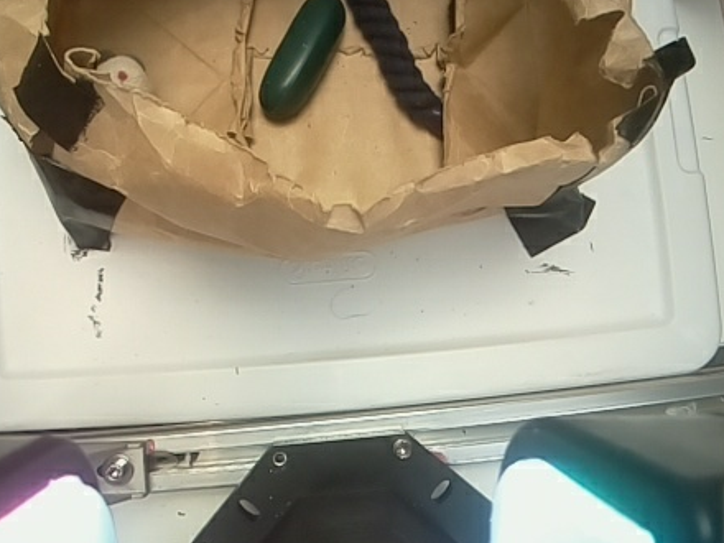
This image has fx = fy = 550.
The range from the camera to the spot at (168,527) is 27 cm.
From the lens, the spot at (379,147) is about 29 cm away.
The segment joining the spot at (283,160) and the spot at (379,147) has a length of 5 cm.
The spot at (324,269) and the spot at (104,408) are 14 cm apart.
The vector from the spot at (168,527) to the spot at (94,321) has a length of 11 cm.
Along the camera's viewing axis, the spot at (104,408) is 26 cm out.
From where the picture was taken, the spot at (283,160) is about 28 cm away.
